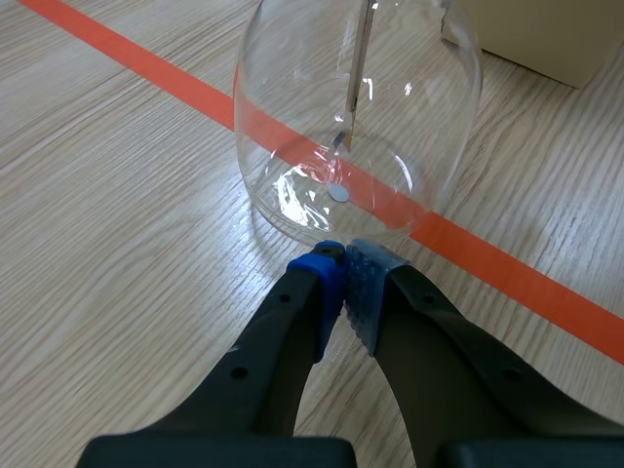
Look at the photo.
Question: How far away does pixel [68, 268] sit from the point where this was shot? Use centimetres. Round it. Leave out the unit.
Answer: 17

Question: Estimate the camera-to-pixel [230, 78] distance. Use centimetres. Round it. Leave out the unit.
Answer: 23

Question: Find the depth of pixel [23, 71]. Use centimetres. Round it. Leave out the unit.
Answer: 23

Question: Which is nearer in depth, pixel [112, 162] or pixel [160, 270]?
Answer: pixel [160, 270]

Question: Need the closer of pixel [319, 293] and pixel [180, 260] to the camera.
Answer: pixel [319, 293]

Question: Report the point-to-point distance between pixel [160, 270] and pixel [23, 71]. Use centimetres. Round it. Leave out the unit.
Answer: 17

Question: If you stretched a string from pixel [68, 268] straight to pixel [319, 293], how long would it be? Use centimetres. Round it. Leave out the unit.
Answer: 12

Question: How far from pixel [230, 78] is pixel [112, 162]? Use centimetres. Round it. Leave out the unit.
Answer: 9

